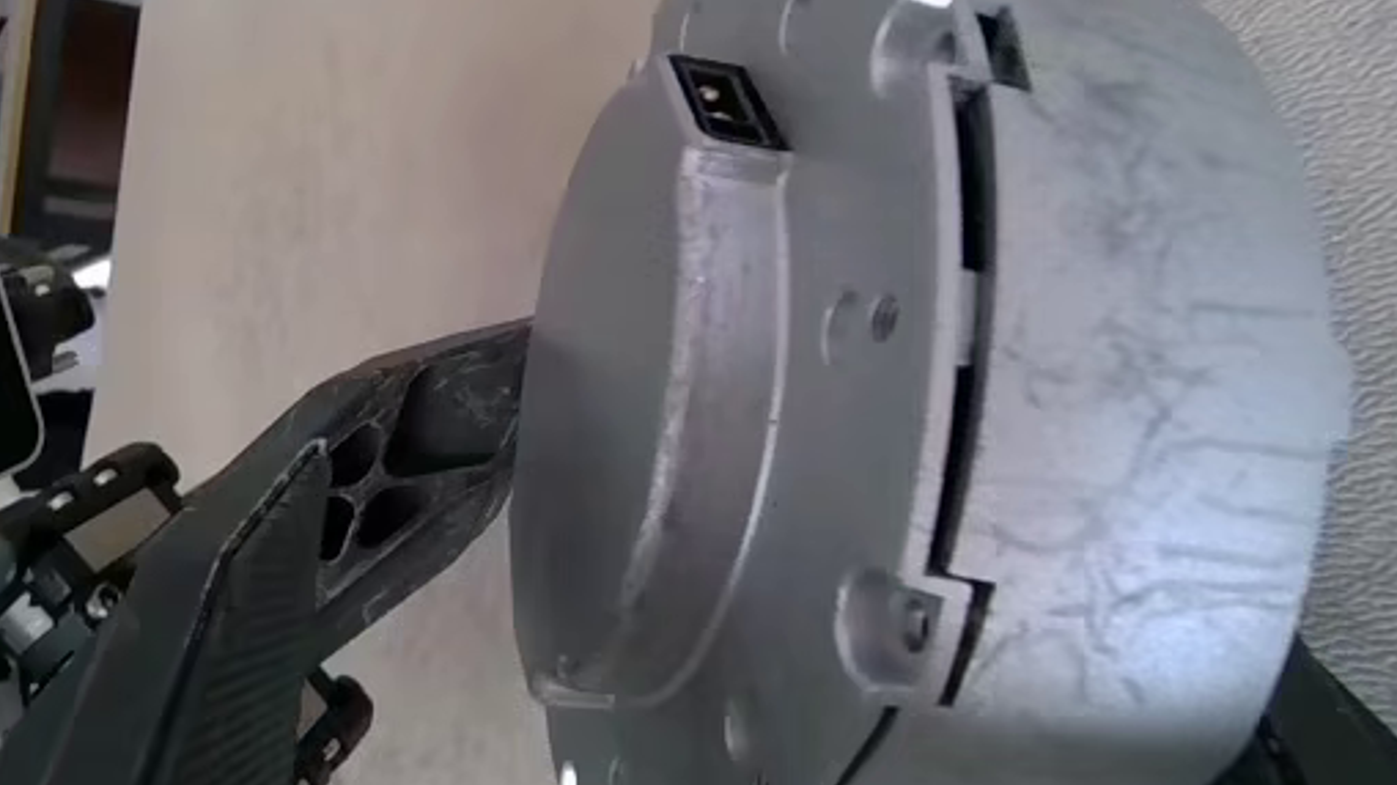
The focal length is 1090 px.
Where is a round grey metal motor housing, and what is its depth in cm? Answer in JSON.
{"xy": [937, 396], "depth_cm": 6.2}
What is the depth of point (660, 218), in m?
0.083
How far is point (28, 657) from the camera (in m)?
0.146
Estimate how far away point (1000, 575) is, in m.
0.060
